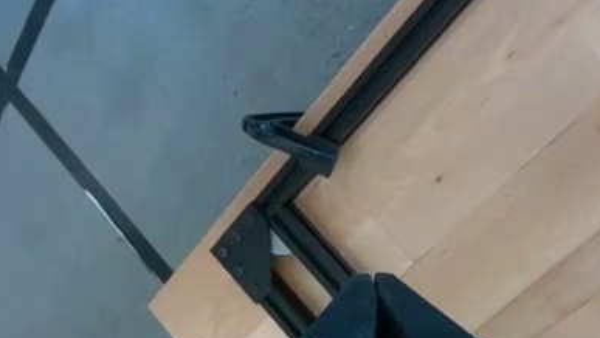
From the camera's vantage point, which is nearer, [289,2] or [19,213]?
[289,2]

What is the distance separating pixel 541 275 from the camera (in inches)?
12.82

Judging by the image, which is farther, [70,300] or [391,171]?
[70,300]

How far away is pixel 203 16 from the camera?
1423mm

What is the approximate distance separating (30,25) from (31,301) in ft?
3.315

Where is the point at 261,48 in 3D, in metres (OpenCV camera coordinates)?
(-0.099, -0.312, 1.352)

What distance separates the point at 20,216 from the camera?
6.203ft

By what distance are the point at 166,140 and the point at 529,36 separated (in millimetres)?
1332

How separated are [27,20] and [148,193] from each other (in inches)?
28.80

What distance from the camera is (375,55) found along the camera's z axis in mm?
349

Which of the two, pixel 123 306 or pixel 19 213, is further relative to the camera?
pixel 19 213

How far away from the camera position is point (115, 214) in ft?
5.466

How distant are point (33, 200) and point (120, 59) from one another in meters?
0.667

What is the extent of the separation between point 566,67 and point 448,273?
15.7 centimetres

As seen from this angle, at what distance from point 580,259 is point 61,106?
1731mm

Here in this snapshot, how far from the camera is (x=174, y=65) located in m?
1.488

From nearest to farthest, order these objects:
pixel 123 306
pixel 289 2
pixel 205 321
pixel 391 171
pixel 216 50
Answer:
pixel 391 171
pixel 205 321
pixel 289 2
pixel 216 50
pixel 123 306

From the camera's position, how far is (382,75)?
0.351 m

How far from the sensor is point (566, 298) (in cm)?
32.0

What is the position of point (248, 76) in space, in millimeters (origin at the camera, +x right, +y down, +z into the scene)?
(-135, -245, 1379)

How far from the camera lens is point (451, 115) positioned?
34.1 cm

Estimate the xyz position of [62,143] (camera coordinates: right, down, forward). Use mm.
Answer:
(-798, -83, 1738)

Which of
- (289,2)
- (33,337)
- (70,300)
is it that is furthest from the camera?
(33,337)
